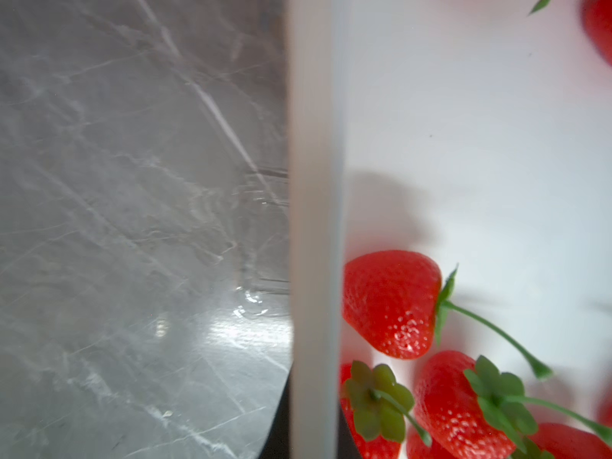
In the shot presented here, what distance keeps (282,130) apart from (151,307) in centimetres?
18.2

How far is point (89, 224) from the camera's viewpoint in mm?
208

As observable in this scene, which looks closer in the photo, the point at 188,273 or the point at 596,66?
the point at 596,66

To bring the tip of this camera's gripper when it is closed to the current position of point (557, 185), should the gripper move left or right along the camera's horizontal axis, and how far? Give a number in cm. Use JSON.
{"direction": "right", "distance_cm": 12.9}

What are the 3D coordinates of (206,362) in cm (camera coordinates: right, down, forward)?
(-9.3, 11.7, 24.5)

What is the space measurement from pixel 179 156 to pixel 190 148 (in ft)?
0.033

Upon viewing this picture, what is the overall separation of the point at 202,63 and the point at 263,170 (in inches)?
3.39

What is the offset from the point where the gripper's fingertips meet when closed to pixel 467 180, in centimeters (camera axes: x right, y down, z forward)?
(8.0, -7.3, 3.4)

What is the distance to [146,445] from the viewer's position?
25.4 centimetres

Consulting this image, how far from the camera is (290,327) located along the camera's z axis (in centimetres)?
24.9

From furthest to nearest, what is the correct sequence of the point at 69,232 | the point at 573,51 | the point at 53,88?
the point at 69,232 → the point at 53,88 → the point at 573,51

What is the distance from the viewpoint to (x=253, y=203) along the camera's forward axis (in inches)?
8.69

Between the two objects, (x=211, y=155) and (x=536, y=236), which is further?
(x=211, y=155)

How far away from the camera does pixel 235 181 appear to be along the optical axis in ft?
0.706

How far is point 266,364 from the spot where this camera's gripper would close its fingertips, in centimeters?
17.9

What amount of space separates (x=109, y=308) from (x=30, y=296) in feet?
0.189

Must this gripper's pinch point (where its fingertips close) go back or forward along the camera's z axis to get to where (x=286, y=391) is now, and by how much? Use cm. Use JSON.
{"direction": "back", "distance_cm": 1.9}

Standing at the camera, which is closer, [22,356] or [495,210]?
[495,210]

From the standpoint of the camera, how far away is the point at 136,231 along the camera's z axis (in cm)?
21.3

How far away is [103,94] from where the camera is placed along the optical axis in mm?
191

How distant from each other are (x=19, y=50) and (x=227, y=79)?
0.138m

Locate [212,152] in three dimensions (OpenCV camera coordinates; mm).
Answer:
(-75, -58, 208)

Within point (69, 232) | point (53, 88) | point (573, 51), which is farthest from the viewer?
point (69, 232)

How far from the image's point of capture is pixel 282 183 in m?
0.220

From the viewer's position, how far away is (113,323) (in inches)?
8.91

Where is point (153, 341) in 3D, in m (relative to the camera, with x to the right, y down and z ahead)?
(-0.136, 0.094, 0.234)

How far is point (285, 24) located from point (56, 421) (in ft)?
1.233
